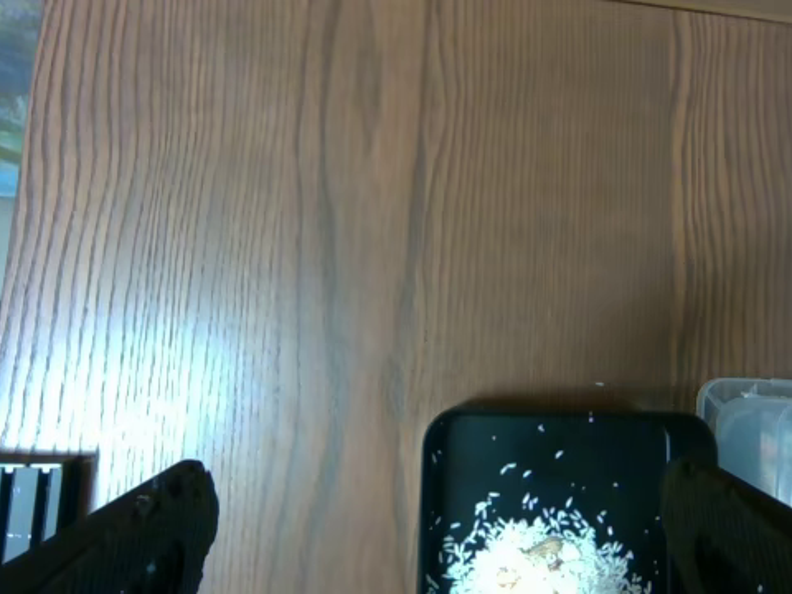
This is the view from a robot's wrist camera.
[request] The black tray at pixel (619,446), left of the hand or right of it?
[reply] Right.
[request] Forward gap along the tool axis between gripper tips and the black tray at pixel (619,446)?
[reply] Approximately 217 millimeters.
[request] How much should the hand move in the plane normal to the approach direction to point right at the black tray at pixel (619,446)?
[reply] Right: 128 millimeters / down: 182 millimeters.
